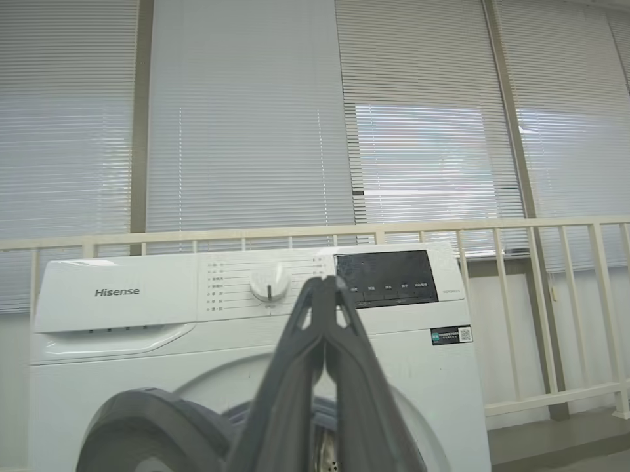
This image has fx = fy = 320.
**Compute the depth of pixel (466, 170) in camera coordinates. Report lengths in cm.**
144.4 cm

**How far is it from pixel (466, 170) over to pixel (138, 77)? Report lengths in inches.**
57.1 in

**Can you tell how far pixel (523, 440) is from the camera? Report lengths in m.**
1.257 m

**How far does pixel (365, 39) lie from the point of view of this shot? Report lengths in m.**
1.477 m

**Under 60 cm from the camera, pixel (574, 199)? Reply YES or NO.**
NO

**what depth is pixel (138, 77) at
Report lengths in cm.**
130.9 cm

